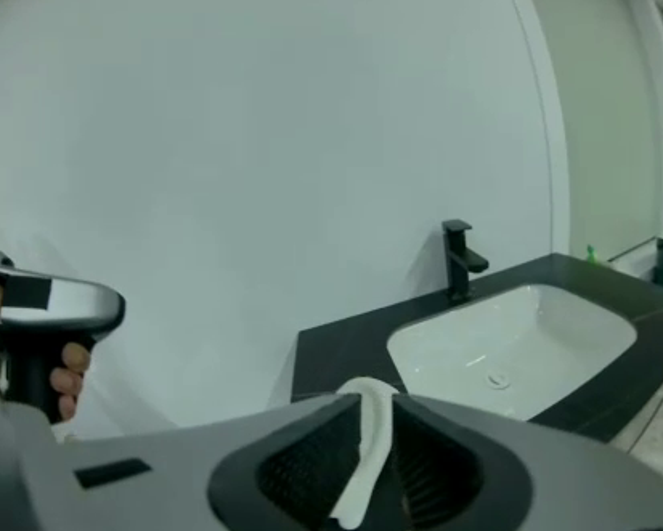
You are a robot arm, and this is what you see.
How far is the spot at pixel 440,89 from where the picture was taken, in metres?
0.447 metres or so.
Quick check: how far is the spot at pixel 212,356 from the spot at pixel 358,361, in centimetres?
That's roughly 39.6 centimetres.
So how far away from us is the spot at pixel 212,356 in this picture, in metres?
Roughly 0.583 metres from the viewpoint.
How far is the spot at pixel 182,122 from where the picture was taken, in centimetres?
That's 44.2 centimetres.
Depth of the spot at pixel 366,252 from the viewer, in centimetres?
I'd say 53.7 centimetres.
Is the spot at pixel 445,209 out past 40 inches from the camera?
nope
